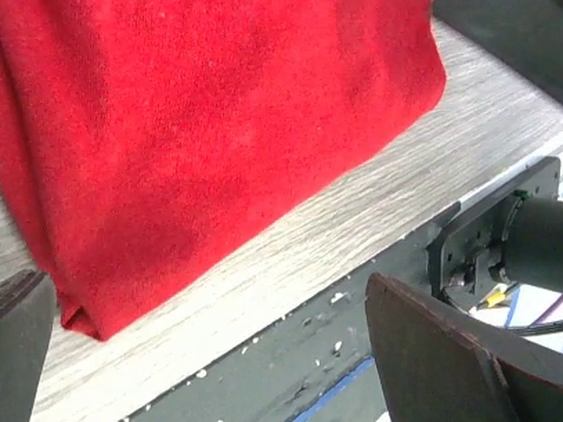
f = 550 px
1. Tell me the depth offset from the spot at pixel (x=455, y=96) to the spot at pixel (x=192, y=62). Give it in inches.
-6.1 inches
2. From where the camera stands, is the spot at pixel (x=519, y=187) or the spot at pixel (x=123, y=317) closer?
the spot at pixel (x=123, y=317)
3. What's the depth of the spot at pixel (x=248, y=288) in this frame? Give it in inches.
9.0 inches
